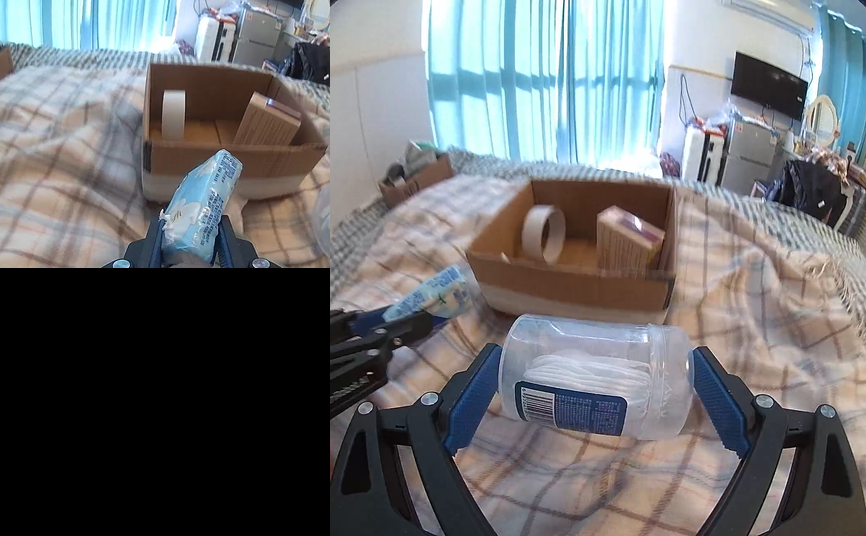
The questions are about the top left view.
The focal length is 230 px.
Prompt: Guess how far the spot at pixel (247, 256) is from the lens.
A) 130mm B) 78mm C) 214mm
Response: B)

Prompt: From where this photo was taken, how far away is the small carton at pixel (267, 122)?
A) 169mm B) 105mm C) 442mm D) 273mm
Response: D)

Prompt: i need the depth for the bed at pixel (32, 170)
A) 433mm B) 830mm C) 118mm D) 226mm
Response: D)

Prompt: closer to camera: the cardboard box at pixel (274, 163) or the blue tissue pack at pixel (203, 207)?
A) the cardboard box B) the blue tissue pack
Response: B)

Prompt: does the spot at pixel (306, 181) exceed 720mm in distance from the camera
A) Yes B) No
Response: B)

Prompt: Does the spot at pixel (253, 264) lie beyond 30mm of the camera?
A) No B) Yes
Response: B)

Prompt: Is distance camera to the spot at pixel (203, 107) smaller than 800mm?
A) Yes B) No
Response: A)

Prompt: What distance is the spot at pixel (59, 128) from the camera at?
A) 144mm B) 669mm C) 310mm D) 1444mm
Response: C)

